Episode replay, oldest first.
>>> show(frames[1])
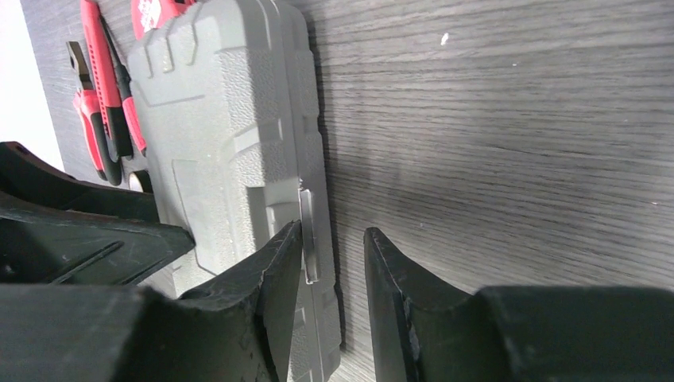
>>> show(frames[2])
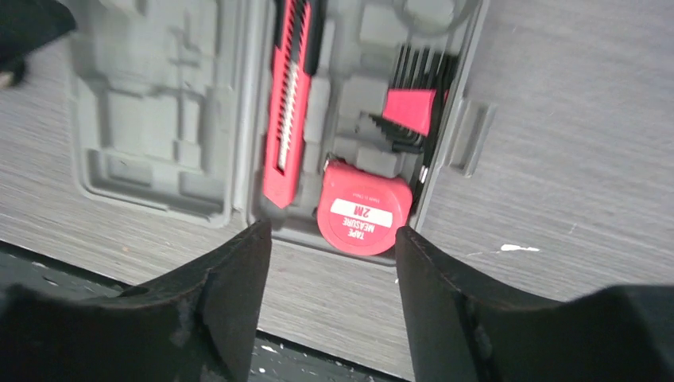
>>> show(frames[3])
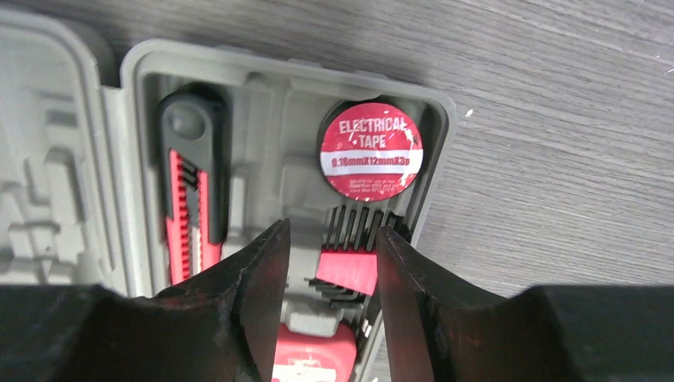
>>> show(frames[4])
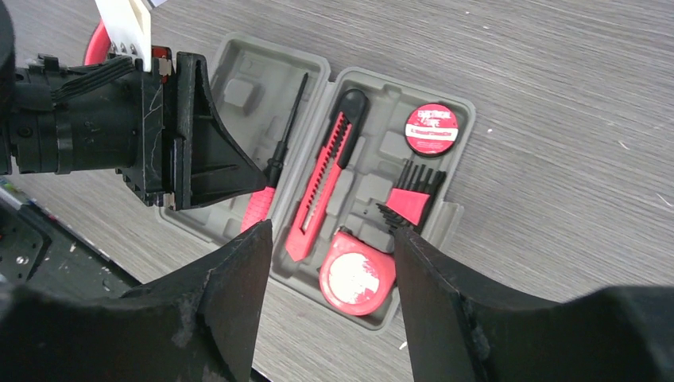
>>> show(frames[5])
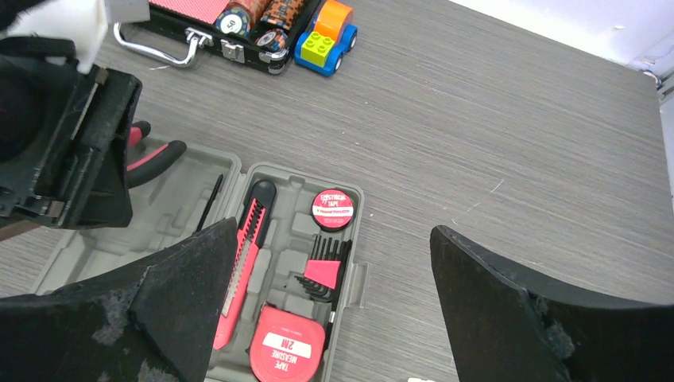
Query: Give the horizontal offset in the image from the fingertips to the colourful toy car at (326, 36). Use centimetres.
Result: 1.4 left
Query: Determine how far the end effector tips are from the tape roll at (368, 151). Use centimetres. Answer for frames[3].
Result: 3.8
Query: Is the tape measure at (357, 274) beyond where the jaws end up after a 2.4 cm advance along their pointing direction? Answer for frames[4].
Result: yes
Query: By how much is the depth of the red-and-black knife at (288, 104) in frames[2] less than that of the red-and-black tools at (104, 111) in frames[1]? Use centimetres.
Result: 13.7
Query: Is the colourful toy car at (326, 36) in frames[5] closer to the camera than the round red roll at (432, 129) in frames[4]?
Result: no
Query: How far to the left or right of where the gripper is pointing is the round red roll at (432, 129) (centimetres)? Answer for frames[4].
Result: 7.8 right
